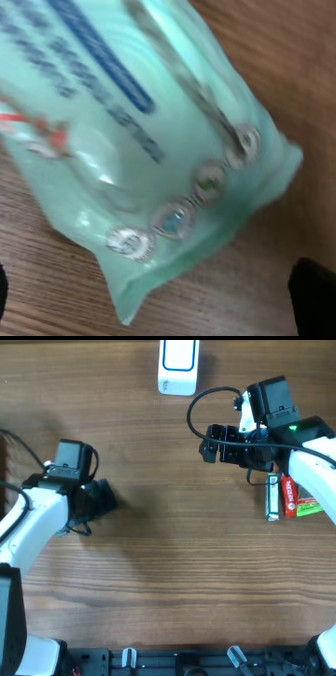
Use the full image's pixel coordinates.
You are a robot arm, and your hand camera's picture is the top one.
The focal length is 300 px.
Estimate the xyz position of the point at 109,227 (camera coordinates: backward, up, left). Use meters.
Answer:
(-0.088, -0.017, 0.017)

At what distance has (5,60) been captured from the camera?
7.1 cm

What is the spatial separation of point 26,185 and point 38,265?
0.112 feet

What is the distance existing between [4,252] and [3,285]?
0.027 meters

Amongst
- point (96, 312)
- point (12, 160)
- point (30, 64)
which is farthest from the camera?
point (96, 312)

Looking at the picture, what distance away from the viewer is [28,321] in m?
0.124

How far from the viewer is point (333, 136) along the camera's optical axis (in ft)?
0.412

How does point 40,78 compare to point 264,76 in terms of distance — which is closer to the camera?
point 40,78

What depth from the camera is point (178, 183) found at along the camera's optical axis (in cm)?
8.7

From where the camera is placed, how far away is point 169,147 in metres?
0.084

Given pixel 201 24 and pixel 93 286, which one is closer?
pixel 201 24

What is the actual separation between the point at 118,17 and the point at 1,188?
0.247 feet

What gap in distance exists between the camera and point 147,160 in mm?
83

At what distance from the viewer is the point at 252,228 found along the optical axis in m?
0.130

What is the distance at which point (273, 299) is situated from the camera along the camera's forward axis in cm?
14.1

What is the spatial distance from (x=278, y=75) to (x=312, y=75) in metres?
0.014

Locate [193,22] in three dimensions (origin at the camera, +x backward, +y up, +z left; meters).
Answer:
(-0.083, 0.039, -0.007)
